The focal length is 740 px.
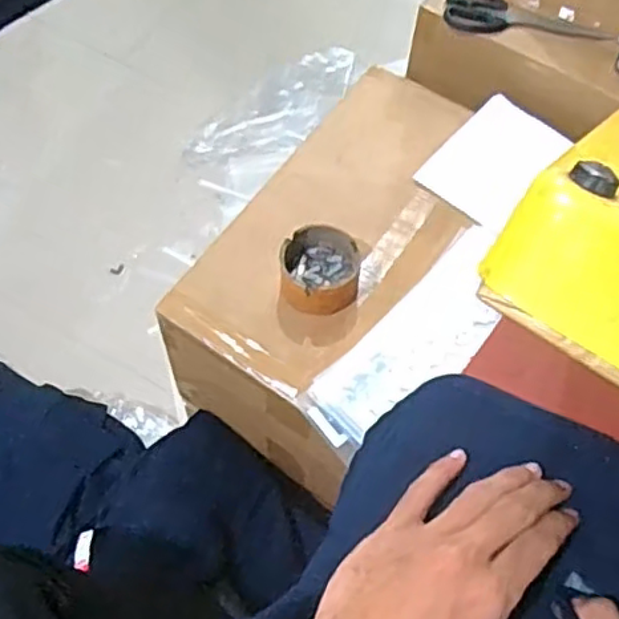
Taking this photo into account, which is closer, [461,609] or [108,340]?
[461,609]

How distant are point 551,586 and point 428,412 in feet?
0.42

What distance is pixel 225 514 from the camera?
0.88 metres

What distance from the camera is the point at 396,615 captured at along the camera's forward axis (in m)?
0.36

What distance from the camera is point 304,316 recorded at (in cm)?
76.7

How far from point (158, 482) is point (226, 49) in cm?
123.4

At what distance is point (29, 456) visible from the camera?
121.9 cm

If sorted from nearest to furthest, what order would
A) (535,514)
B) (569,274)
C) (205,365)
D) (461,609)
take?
(569,274)
(461,609)
(535,514)
(205,365)

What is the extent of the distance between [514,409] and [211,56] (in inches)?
60.23

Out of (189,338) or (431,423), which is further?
(189,338)

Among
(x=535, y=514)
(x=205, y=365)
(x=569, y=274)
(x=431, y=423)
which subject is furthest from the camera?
(x=205, y=365)

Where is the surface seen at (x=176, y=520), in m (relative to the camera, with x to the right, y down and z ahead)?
(-0.163, 0.257, 0.877)

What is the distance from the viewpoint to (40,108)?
1.68 m

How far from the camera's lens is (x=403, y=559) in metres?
0.38

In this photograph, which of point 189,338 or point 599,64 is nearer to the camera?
point 189,338

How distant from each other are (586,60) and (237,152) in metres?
0.77

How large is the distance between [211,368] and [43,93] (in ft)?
3.83

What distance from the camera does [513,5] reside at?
3.083ft

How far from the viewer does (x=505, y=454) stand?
463 millimetres

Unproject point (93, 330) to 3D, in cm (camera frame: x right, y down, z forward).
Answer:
(-40.3, 4.1, 136.1)

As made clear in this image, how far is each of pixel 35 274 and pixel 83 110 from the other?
0.53 metres

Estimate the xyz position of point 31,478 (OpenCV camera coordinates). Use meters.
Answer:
(-0.470, 0.287, 1.211)

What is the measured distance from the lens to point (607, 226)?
7.53 inches
